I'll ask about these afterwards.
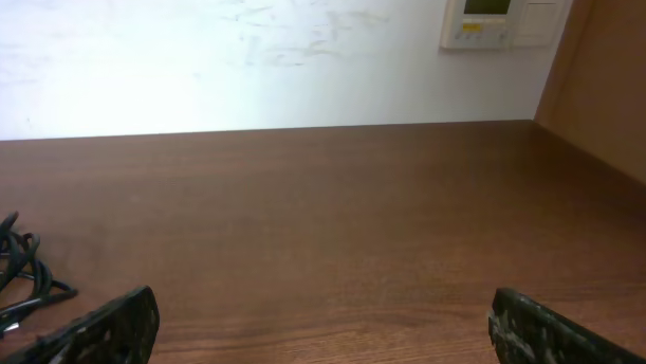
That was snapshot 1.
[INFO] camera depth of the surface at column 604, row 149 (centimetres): 57.9
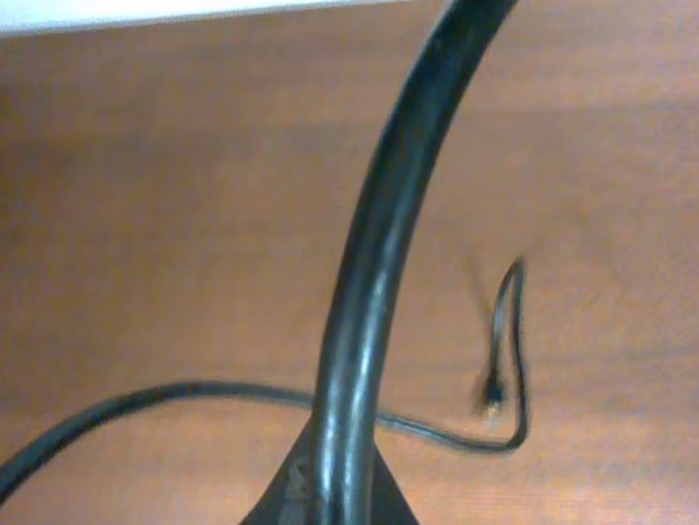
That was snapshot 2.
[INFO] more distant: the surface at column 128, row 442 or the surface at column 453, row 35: surface at column 128, row 442
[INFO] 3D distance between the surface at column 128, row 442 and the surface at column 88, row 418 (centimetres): 4.2
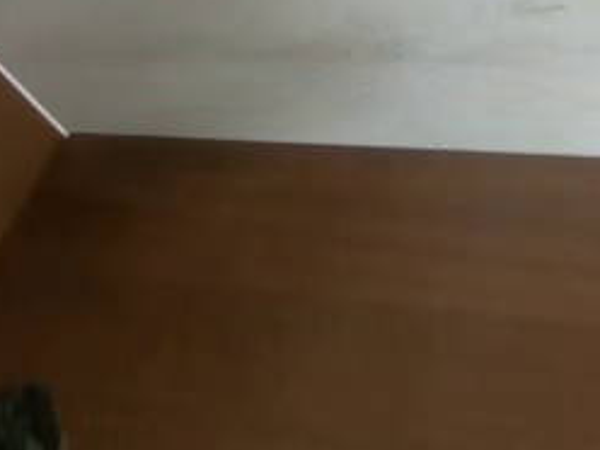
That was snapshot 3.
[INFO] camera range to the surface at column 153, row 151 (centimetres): 82.8
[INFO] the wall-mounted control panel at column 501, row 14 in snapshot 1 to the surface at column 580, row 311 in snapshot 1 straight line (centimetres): 50.5
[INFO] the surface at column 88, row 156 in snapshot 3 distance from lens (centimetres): 85.8
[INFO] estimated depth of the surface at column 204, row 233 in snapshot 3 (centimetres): 74.6
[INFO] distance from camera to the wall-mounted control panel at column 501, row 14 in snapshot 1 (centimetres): 59.0
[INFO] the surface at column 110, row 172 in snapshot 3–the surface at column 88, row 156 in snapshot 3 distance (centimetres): 4.2
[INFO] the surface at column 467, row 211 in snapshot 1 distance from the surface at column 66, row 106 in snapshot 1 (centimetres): 63.2
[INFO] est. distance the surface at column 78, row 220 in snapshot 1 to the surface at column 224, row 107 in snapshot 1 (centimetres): 29.1
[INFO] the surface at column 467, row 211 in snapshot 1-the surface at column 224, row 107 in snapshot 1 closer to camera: surface at column 467, row 211 in snapshot 1
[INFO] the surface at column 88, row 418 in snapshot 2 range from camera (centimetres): 42.9
